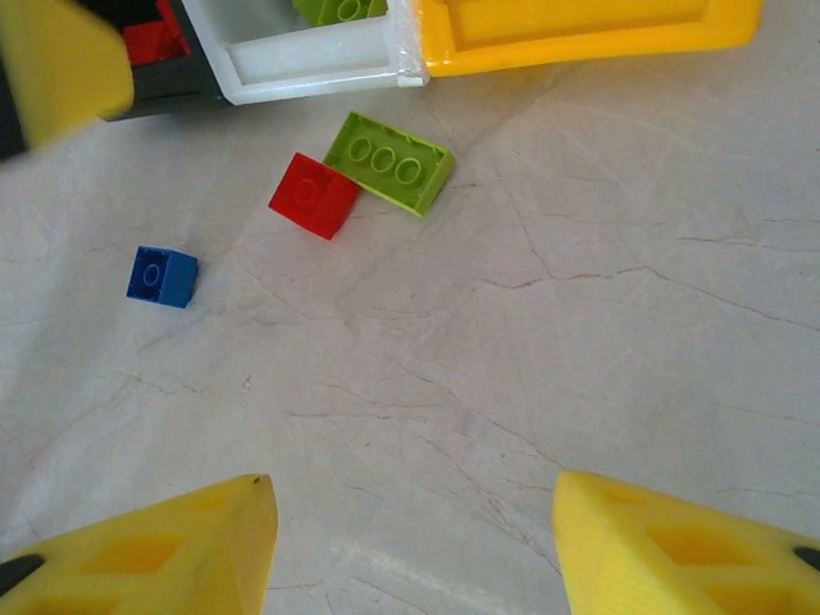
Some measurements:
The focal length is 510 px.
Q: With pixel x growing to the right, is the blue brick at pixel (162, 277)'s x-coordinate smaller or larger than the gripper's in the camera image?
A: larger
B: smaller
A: B
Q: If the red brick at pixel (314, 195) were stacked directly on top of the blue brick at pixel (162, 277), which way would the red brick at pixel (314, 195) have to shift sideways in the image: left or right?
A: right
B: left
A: B
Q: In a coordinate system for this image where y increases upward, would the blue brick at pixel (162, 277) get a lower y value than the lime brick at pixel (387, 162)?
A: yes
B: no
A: A
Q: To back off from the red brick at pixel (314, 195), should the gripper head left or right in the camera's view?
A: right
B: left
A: A
